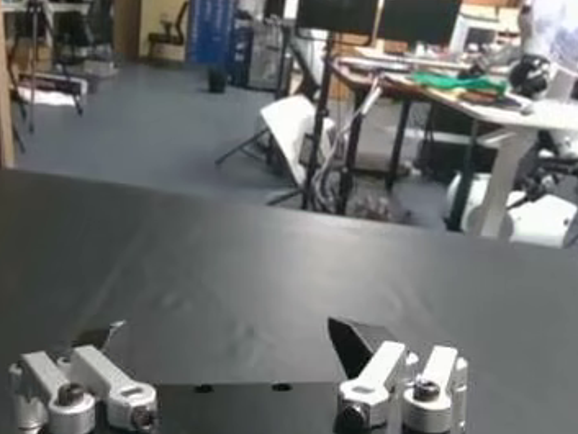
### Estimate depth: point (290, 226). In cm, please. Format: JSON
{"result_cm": 58.2}

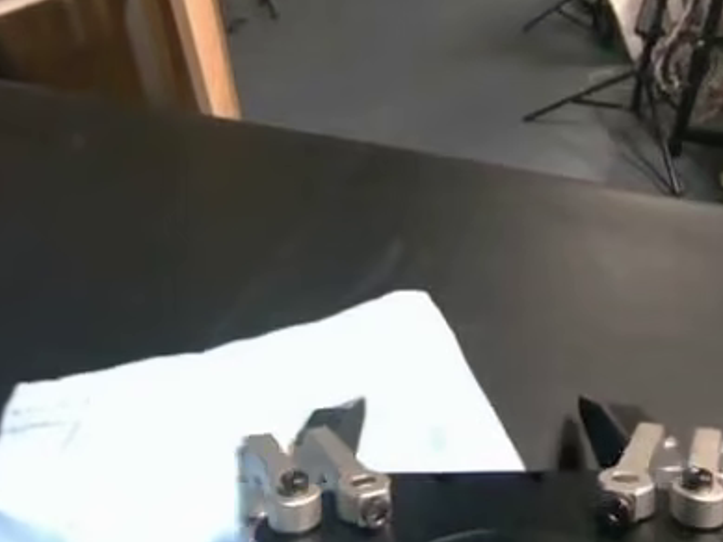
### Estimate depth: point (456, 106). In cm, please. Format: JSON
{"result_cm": 223.2}

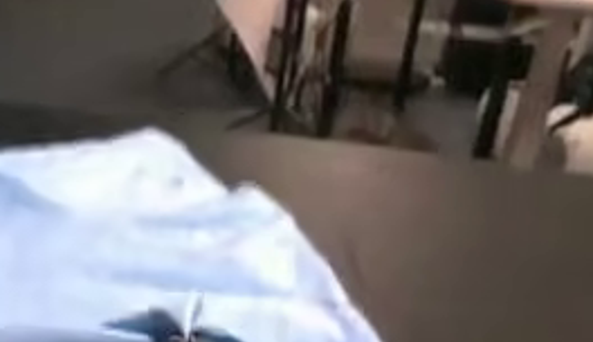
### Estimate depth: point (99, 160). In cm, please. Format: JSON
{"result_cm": 47.1}

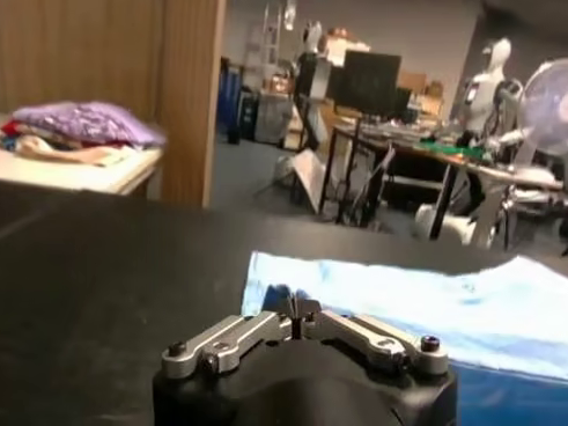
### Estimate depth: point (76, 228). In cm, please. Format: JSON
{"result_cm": 45.1}

